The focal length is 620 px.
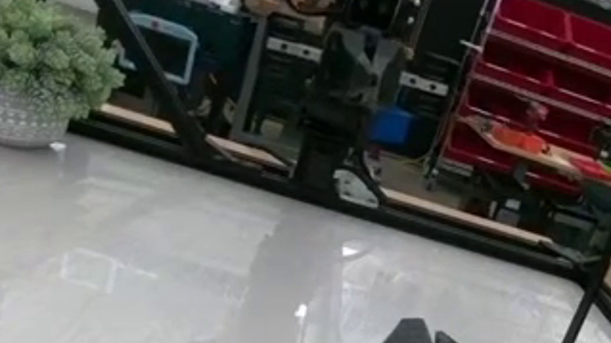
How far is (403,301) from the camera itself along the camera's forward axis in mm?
562

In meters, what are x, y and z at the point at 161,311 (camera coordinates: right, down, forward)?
(-0.099, 0.098, 0.436)

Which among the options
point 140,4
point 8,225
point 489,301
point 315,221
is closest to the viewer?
point 8,225

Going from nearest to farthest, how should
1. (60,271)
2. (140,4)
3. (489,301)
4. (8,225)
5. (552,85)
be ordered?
1. (60,271)
2. (8,225)
3. (489,301)
4. (140,4)
5. (552,85)

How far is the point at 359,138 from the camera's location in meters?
0.76

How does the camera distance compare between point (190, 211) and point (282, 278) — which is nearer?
point (282, 278)

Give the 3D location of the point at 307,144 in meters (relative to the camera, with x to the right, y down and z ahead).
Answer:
(0.004, -0.031, 0.757)

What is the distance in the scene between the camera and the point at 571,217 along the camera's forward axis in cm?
301.7

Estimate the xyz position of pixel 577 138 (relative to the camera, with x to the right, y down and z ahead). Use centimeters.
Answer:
(159.2, -19.3, 355.4)

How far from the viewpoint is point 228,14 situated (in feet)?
9.07

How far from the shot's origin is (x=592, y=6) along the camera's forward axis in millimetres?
4078

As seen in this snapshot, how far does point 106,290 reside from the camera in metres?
0.44

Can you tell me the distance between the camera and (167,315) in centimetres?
43.2

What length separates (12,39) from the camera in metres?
0.60

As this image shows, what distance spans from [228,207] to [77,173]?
15.0cm

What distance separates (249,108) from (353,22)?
7.483ft

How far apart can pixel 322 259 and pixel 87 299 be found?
243 millimetres

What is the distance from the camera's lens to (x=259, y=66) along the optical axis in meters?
2.81

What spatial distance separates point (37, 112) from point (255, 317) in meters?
0.32

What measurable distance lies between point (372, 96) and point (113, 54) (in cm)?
28.6

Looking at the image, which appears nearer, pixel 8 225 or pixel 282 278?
pixel 8 225

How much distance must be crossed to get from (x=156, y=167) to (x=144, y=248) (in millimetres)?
221
